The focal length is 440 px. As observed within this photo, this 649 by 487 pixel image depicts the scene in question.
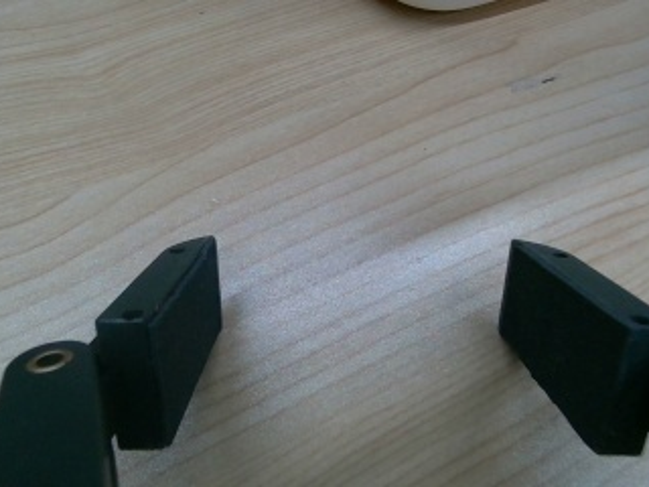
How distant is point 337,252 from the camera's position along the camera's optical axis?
0.118 metres

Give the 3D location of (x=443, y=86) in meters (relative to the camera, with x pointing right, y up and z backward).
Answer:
(0.040, 0.053, -0.148)

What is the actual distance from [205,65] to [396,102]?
0.067m

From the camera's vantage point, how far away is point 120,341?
6.4 centimetres

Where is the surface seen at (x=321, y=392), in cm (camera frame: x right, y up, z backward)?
(-0.1, -3.4, -10.1)

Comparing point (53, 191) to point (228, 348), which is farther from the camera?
point (53, 191)

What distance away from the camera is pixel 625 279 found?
115mm

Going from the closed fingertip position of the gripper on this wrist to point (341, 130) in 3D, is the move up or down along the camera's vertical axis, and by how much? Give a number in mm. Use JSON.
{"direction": "up", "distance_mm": 43}

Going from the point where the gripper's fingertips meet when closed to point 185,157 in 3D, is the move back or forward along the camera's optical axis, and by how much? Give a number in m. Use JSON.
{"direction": "forward", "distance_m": 0.019}

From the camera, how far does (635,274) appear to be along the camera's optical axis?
116mm

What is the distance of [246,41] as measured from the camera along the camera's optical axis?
0.516ft

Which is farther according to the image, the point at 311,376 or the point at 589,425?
the point at 311,376

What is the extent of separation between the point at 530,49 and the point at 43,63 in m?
0.171

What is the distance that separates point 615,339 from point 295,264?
0.073 metres

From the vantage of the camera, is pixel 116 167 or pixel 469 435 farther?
pixel 116 167

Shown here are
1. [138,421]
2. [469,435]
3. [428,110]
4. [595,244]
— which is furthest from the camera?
[428,110]

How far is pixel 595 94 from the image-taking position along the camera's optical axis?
147 millimetres

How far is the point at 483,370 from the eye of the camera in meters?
0.104

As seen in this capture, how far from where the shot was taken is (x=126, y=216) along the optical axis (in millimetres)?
122

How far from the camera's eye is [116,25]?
160mm

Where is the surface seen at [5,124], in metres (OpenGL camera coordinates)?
(-0.101, 0.038, -0.137)

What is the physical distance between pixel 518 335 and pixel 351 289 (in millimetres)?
40

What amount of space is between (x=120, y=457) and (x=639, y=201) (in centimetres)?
14.9

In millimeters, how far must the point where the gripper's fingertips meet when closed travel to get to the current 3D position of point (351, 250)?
7

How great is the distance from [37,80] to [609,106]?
7.52 inches

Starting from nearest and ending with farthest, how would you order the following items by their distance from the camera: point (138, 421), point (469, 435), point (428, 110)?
point (138, 421) < point (469, 435) < point (428, 110)

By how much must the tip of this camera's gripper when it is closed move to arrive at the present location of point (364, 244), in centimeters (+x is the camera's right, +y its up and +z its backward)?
(0.3, 0.7, -0.5)
